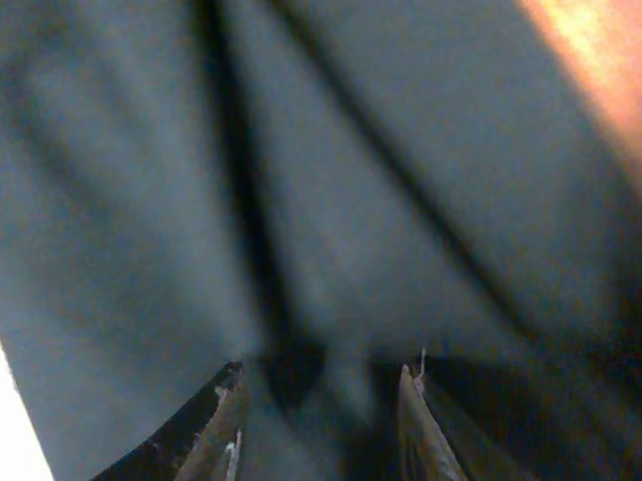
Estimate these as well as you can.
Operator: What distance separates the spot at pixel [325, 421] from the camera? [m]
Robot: 0.106 meters.
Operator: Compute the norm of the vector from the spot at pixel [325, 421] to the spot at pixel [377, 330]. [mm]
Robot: 26 millimeters.
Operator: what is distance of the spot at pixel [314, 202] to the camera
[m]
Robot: 0.116 meters.
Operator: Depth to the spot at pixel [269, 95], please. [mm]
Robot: 120 millimeters.
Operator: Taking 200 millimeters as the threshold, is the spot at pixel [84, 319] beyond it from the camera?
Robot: No.
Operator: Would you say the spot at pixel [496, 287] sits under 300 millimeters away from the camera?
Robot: Yes.
